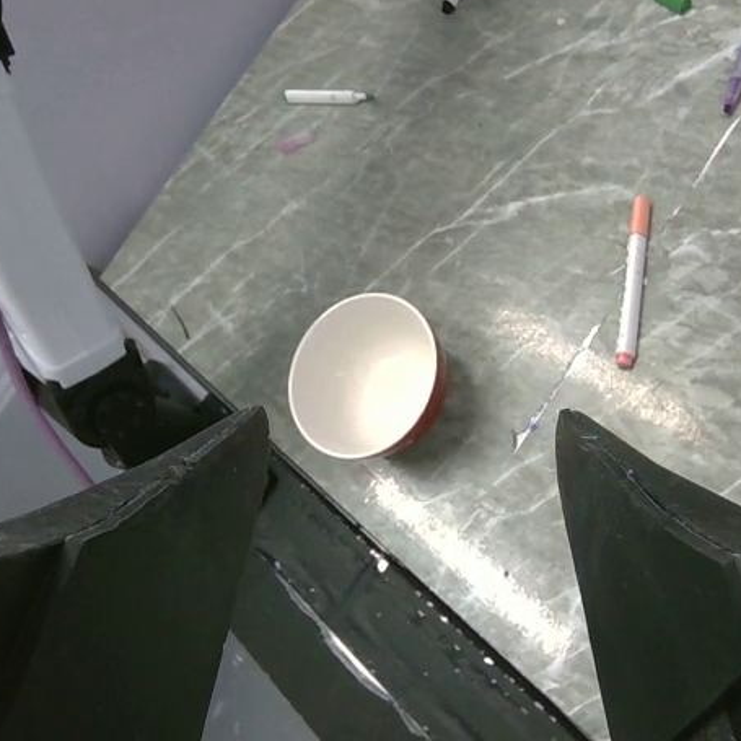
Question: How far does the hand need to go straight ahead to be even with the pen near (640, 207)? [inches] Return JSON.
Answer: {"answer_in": 11.0}

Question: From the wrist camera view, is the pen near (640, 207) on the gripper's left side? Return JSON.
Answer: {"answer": false}

